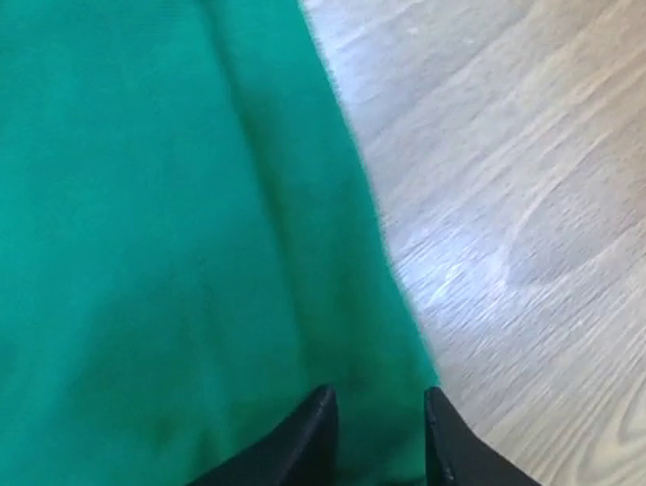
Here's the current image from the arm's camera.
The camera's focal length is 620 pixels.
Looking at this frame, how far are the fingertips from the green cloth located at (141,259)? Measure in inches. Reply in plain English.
Estimated at 2.4 inches.
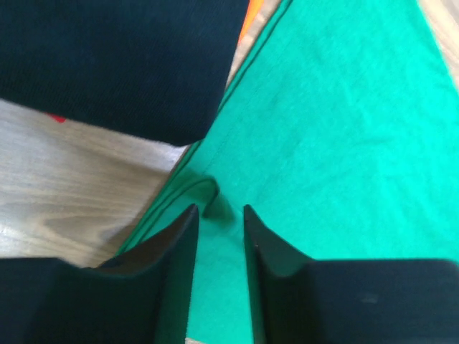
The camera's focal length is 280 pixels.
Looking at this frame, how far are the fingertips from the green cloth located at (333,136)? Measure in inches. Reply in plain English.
Estimated at 5.1 inches.
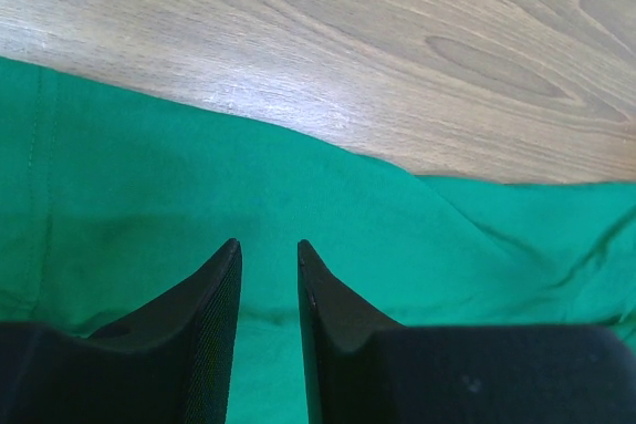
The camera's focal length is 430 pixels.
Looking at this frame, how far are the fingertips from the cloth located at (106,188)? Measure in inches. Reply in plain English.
Estimated at 2.6 inches.
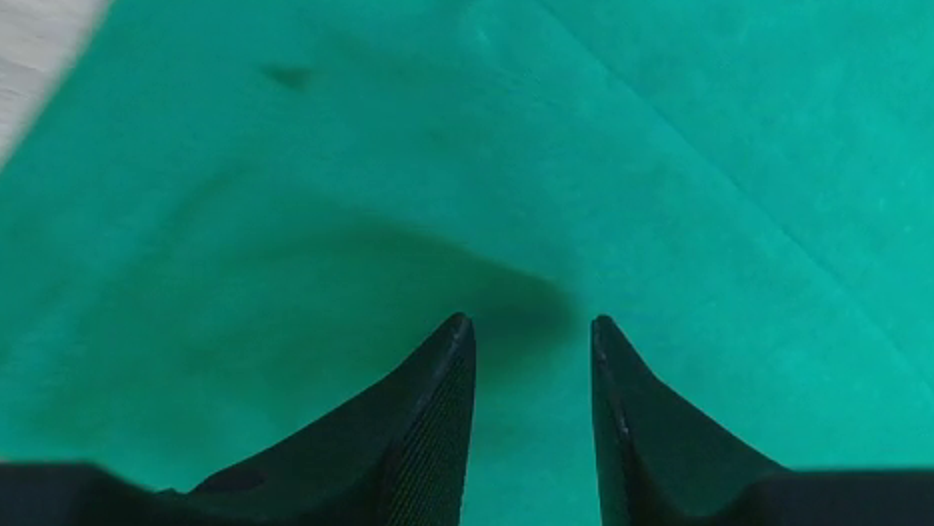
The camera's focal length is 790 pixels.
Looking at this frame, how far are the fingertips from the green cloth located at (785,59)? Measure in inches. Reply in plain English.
Estimated at 2.9 inches.
